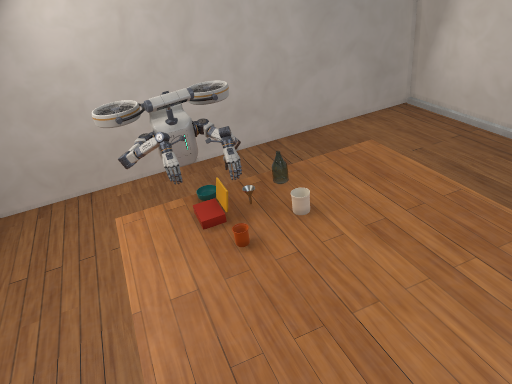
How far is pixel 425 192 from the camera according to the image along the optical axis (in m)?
2.193

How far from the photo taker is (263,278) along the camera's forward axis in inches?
69.20

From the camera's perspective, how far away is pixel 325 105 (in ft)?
17.004

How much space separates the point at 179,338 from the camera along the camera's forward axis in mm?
1526

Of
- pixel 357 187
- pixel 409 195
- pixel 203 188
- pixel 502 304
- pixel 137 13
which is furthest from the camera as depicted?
pixel 137 13

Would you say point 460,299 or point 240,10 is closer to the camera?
point 460,299

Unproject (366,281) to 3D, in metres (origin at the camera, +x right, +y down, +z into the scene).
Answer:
(0.479, 0.388, 1.664)

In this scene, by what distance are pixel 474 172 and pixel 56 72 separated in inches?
167.61

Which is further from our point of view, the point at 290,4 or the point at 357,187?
the point at 290,4

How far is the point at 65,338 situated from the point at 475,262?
255.5 cm

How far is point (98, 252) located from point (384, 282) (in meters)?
2.659

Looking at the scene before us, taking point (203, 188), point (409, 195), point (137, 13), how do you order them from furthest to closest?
point (137, 13), point (203, 188), point (409, 195)

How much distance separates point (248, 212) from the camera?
2241 millimetres

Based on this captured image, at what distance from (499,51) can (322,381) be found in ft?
14.396

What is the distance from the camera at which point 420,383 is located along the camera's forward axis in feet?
4.109

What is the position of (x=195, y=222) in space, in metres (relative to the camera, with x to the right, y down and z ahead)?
(-0.349, 0.176, 2.219)

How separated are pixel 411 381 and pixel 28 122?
160.66 inches

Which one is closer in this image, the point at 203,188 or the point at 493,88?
the point at 203,188

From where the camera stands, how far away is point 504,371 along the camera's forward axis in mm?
1252

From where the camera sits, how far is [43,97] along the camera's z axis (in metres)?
3.853

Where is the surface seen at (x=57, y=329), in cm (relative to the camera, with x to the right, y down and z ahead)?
(-140.2, 97.1, 271.3)

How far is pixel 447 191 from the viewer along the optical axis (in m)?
2.175

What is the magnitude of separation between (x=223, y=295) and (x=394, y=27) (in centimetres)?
471.1
